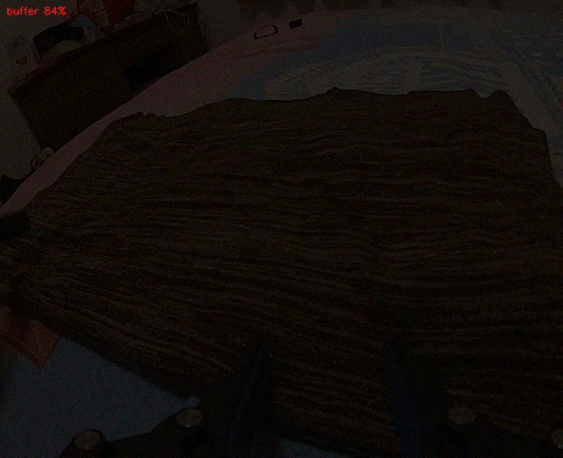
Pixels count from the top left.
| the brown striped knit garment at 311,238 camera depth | 14.8 centimeters |
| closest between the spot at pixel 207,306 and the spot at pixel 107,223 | the spot at pixel 207,306 |
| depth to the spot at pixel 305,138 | 22.5 centimeters |
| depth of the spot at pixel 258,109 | 30.1 centimeters |
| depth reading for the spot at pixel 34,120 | 144.4 centimeters |
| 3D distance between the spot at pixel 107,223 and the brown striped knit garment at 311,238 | 14.5 centimeters |
